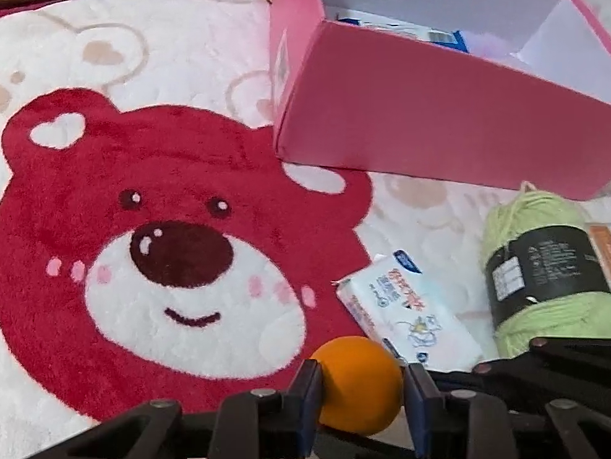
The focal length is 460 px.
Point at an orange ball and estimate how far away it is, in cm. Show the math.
Position in the image: (362, 376)
Edge pixels: (352, 336), (365, 435)
Apparent size = √((365 - 352)² + (435 - 336)²) = 100 px
Physical size ≈ 3.6 cm
Depth = focal length × physical size / apparent size = 460 × 3.6 / 100 = 16.6 cm
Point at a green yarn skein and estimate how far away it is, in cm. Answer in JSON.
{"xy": [589, 312], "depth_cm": 22.2}
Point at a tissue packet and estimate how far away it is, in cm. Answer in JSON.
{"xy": [390, 298], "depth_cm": 24.2}
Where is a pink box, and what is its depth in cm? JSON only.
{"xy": [362, 97], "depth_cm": 24.0}
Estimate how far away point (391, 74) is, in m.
0.225
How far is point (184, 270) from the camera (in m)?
0.224
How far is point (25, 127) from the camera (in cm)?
22.6
